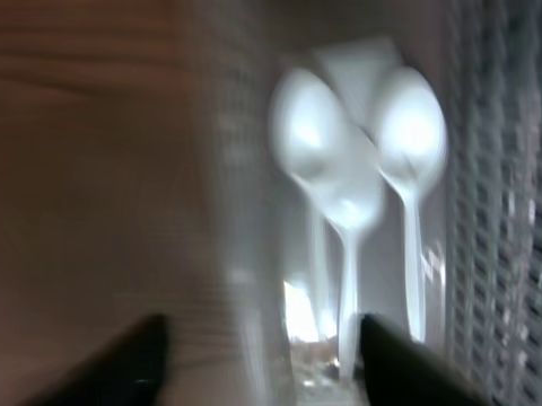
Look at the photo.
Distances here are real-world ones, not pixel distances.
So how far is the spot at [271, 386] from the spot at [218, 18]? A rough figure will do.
24 centimetres
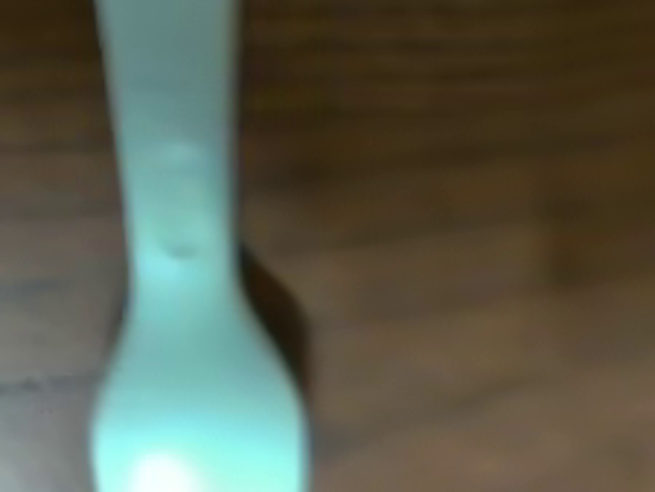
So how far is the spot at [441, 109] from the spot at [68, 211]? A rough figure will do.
5 centimetres
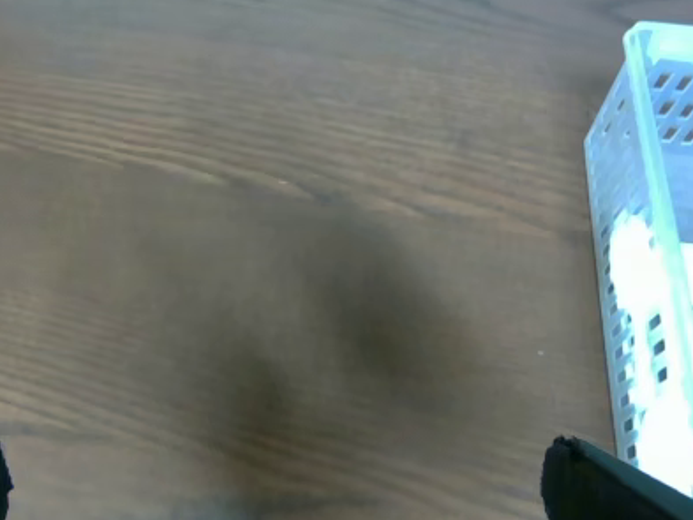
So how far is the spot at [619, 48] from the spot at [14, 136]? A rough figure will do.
48 centimetres
